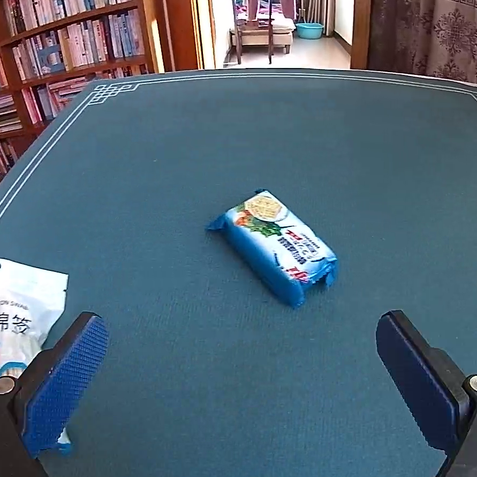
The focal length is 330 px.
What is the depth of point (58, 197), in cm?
29.8
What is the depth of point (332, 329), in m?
0.191
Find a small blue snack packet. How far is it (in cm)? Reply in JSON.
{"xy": [290, 258], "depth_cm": 20.5}
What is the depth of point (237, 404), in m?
0.162
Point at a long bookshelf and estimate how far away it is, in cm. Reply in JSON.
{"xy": [94, 33], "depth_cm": 117.2}
